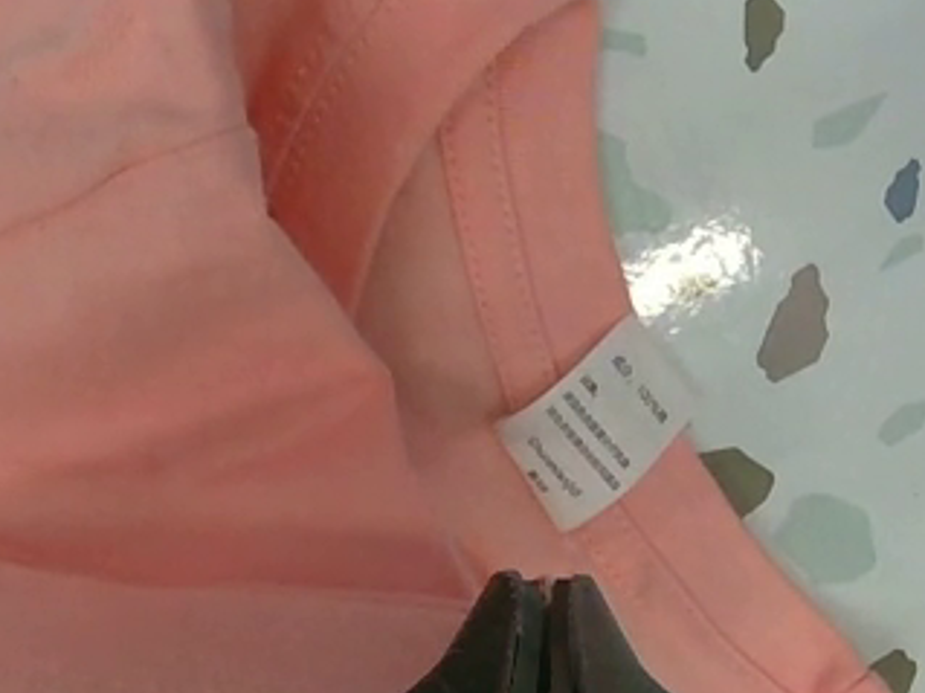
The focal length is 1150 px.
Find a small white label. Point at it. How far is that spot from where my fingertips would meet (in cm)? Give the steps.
Where the fingertips would meet: at (545, 602), depth: about 14.9 cm
Small white label: at (592, 442), depth: about 21.1 cm
Ahead = object depth - fingertip depth = 21.1 - 14.9 = 6.2 cm
Right of the fingertips: about 0.8 cm
Down from the fingertips: about -2.2 cm
Distance = sqrt(ahead^2 + right^2 + down^2) = sqrt(6.2^2 + 0.8^2 + (-2.2)^2) = 6.6 cm
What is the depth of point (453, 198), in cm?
19.1
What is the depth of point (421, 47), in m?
0.172
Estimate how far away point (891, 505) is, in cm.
23.6
